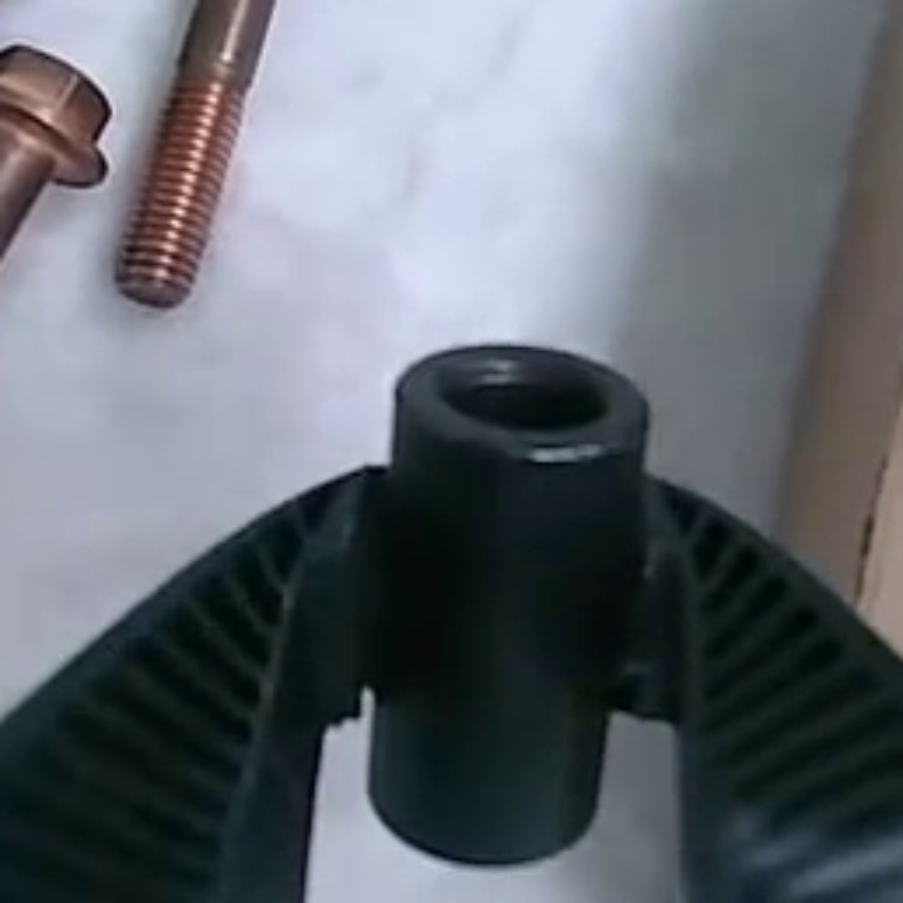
The real-world distance between the bolts at (222, 29) and the upright black sleeve at (509, 589) is approximately 0.108 meters.
Physically, the upright black sleeve is about 0.042 meters in length.
Measured from the camera, the upright black sleeve is 0.118 meters away.
The upright black sleeve is approximately 0.020 meters in width.
